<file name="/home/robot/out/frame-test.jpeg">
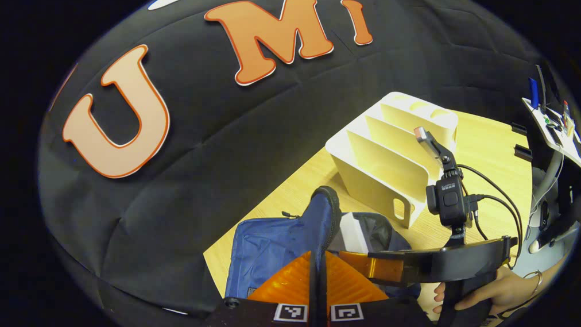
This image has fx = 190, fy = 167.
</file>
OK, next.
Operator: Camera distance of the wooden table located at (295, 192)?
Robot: Around 62.4cm.
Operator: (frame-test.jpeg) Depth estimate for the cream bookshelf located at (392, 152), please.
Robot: Close to 35.3cm.
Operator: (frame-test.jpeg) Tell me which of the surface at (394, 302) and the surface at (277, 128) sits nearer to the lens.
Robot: I'd say the surface at (394, 302).
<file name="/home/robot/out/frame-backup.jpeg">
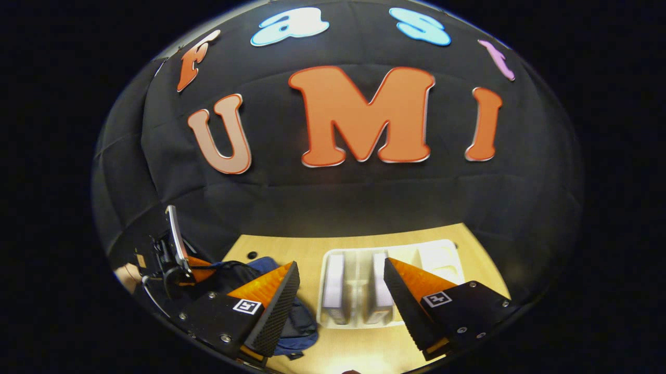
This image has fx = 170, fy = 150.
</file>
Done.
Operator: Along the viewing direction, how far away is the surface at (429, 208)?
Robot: About 56.2cm from the camera.
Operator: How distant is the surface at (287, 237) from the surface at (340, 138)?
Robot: 55.2cm
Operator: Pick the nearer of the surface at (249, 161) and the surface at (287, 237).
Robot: The surface at (249, 161) is closer to the camera.
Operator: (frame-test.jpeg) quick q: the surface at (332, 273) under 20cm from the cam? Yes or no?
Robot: Yes
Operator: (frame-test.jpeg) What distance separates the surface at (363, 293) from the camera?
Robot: I'd say 6.9cm.
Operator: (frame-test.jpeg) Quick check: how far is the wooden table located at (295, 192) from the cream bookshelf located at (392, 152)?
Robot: Best guess: 36.9cm.
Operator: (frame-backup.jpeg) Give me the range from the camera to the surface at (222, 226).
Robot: 65.8cm from the camera.
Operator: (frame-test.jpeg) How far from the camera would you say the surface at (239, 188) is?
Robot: Estimated at 57.1cm.
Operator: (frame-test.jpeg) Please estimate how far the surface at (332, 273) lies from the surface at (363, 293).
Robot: Best guess: 2.9cm.
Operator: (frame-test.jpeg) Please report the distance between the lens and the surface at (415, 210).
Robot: Maybe 35.2cm.
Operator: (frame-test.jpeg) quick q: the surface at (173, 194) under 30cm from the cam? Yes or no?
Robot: No
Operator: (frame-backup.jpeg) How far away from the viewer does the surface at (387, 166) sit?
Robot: 45.7cm from the camera.
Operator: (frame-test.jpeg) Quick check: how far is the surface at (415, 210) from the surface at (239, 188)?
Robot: Approximately 51.7cm.
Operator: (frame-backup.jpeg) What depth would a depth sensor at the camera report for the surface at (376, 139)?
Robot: 40.6cm from the camera.
